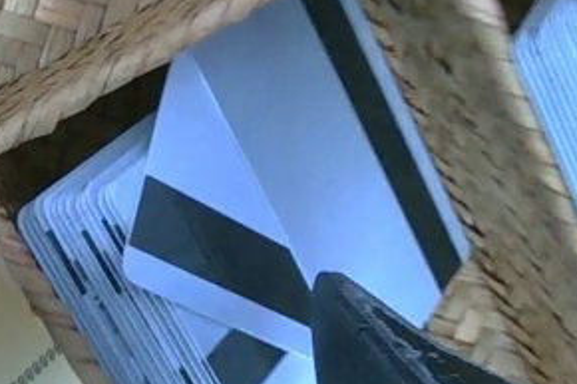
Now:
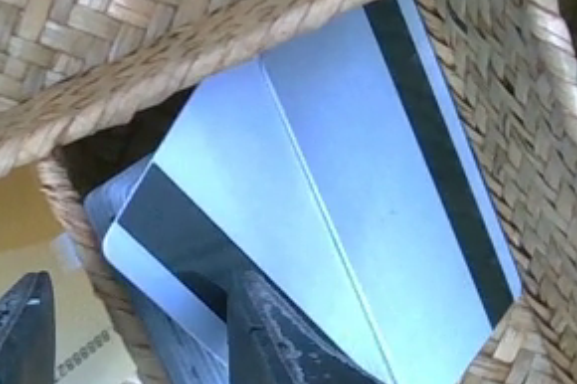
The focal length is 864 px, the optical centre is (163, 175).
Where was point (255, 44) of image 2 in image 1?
[177, 42]
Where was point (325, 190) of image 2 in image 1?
[266, 185]
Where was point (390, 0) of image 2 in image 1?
out of view
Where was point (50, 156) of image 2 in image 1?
out of view
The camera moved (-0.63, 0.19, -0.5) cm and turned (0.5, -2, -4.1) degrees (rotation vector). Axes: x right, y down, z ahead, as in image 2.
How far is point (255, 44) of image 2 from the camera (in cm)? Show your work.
Match in image 1: (177, 42)
Lens distortion: small
With the camera's turn undone = (177, 42) rotated by (-0.5, 2, 4.1) degrees = (216, 52)
Shift in x = 216 − 255 = -39 px
Pixels from centre = 216 − 163 = 53 px
Depth = (focal length × move right − pixels from centre × move ahead) ÷ shift = (864 × (-0.63) − 53 × (-0.5)) ÷ (-39) = (-544.32 − (-26.5)) ÷ (-39) = -517.82 ÷ (-39) = 13.3 cm
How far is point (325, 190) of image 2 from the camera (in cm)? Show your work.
Match in image 1: (266, 185)
Lens distortion: small
With the camera's turn undone = (266, 185) rotated by (-0.5, 2, 4.1) degrees = (295, 201)
Shift in x = 295 − 325 = -30 px
Pixels from centre = 295 − 163 = 132 px
Depth = (focal length × move right − pixels from centre × move ahead) ÷ shift = (864 × (-0.63) − 132 × (-0.5)) ÷ (-30) = (-544.32 − (-66)) ÷ (-30) = -478.32 ÷ (-30) = 15.9 cm
